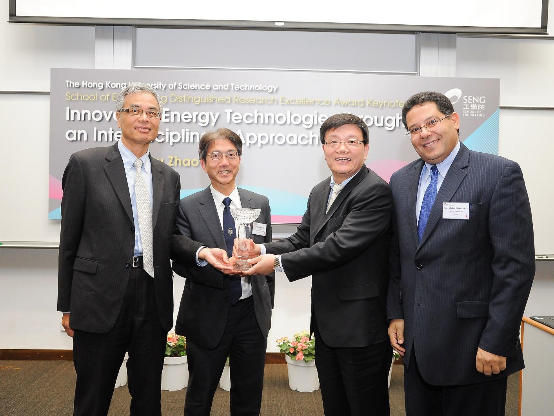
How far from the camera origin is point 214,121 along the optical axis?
390 centimetres

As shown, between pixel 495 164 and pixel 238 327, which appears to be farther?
pixel 238 327

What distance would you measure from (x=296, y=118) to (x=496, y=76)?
6.73ft

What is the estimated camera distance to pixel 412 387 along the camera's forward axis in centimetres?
181

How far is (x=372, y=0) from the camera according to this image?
3.89m

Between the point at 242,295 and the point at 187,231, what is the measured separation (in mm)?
448

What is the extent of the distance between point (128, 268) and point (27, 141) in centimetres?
282

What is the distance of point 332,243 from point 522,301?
76cm

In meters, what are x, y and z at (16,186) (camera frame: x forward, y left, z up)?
(3.95, 2.48, 0.20)

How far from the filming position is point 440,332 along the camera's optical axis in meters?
1.65

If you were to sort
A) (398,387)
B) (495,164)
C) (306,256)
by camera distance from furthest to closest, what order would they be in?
1. (398,387)
2. (306,256)
3. (495,164)

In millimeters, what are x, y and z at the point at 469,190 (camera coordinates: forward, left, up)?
(1655, -754, 67)

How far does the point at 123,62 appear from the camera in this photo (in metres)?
3.95

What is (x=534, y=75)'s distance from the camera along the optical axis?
4.17 metres

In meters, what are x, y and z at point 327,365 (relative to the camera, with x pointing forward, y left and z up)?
(1.97, -0.23, -0.73)

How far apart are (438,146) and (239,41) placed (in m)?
2.94

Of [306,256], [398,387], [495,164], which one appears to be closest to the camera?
[495,164]

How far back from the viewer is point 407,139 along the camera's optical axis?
3938mm

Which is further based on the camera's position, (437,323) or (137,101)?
(137,101)

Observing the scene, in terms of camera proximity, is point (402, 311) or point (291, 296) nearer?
point (402, 311)

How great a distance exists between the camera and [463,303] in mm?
1628

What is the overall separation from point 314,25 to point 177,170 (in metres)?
1.83

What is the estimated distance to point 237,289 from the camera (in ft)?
7.17
